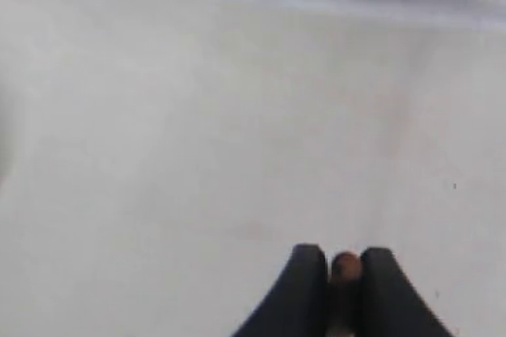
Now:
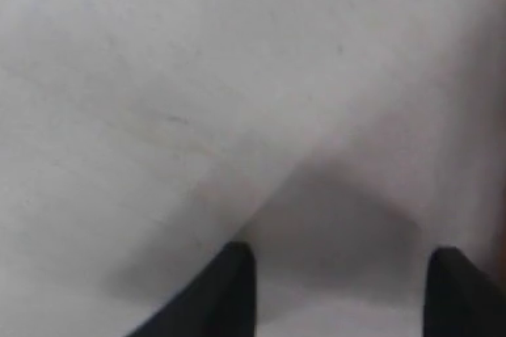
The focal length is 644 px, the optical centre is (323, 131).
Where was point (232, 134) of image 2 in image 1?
[301, 233]
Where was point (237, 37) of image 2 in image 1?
[292, 197]
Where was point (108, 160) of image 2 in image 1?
[258, 259]
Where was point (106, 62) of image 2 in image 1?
[249, 222]
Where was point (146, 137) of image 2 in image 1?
[269, 245]
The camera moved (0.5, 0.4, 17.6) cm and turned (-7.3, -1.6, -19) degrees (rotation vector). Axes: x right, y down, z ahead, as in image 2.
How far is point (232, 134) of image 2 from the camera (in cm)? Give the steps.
Match in image 1: (301, 233)
Lens distortion: small
With the camera's turn undone = (301, 233) rotated by (7.3, 1.6, 19) degrees = (301, 142)
Disparity in x = 301 - 232 = 69 px
Pixels from centre = 301 - 323 = -22 px
Depth = (focal length * move right - pixels from centre * move ahead) / disparity = (644 * 0.5 - (-22) * 17.6) / 69 = (322 - (-387.2)) / 69 = 709.2 / 69 = 10.3 cm
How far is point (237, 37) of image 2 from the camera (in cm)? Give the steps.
Match in image 1: (292, 197)
Lens distortion: small
With the camera's turn undone = (292, 197) rotated by (7.3, 1.6, 19) degrees = (304, 106)
Disparity in y = 106 - 37 = 69 px
Pixels from centre = 106 - 131 = -25 px
Depth = (focal length * move down - pixels from centre * move ahead) / disparity = (644 * 0.4 - (-25) * 17.6) / 69 = (257.6 - (-440)) / 69 = 697.6 / 69 = 10.1 cm
